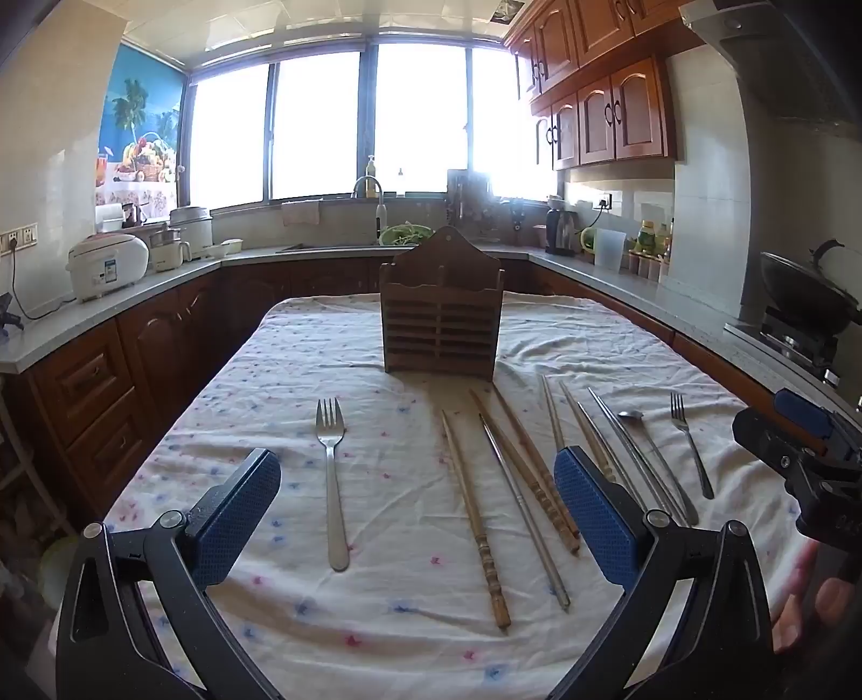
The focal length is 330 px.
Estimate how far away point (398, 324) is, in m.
0.410
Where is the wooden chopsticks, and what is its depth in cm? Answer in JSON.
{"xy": [474, 517], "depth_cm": 21.7}
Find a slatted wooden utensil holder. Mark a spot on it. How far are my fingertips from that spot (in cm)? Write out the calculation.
Where the fingertips would meet: pixel (414, 440), depth ≈ 13.1 cm
Slatted wooden utensil holder: pixel (442, 323), depth ≈ 40.0 cm
Forward = object depth - fingertip depth = 40.0 - 13.1 = 26.9 cm
Right of the fingertips ≈ 3.4 cm
Down from the fingertips ≈ -7.0 cm
Straight-line distance = sqrt(forward^2 + right^2 + down^2) = sqrt(26.9^2 + 3.4^2 + (-7.0)^2) = 28.0 cm
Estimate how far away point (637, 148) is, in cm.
84.4
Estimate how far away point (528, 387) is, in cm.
39.6
